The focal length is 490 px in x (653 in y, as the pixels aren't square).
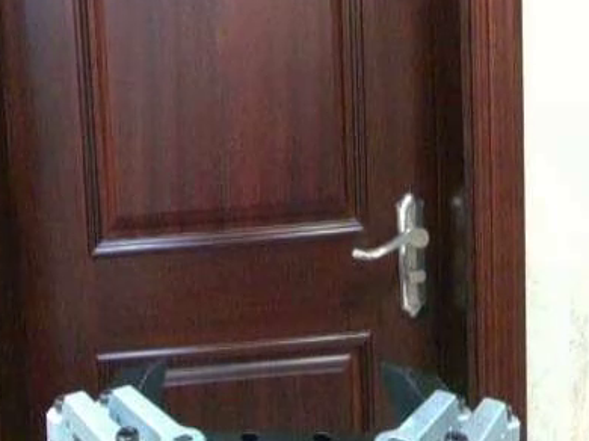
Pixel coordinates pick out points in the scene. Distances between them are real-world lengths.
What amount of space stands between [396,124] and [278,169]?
7.56 inches

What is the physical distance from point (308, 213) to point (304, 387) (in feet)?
0.687

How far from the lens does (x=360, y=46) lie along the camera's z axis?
0.776 meters

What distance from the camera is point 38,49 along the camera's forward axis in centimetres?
72.3

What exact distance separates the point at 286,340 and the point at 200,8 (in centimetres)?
41.4

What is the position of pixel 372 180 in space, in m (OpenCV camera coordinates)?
(0.119, -0.048, 0.789)

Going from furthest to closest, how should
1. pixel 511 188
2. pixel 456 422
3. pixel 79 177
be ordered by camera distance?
pixel 79 177 > pixel 511 188 > pixel 456 422

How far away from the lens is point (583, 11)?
710mm

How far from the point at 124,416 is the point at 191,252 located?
63.6 centimetres

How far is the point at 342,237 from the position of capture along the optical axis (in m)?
0.789

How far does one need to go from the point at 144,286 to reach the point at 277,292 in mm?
211

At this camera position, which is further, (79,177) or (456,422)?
(79,177)

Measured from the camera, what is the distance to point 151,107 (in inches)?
29.53

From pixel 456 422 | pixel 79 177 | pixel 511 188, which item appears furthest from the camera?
pixel 79 177

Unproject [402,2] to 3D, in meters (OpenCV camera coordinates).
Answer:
(0.164, -0.254, 0.778)

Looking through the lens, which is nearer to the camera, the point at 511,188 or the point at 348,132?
the point at 511,188

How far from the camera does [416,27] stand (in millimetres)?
782

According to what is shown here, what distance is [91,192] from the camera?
746mm

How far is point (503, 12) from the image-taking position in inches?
26.74

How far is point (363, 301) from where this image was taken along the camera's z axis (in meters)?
0.797

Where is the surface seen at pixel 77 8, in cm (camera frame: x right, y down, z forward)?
(-33.6, -24.6, 72.8)

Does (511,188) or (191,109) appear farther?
(191,109)

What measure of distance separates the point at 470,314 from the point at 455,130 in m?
0.197
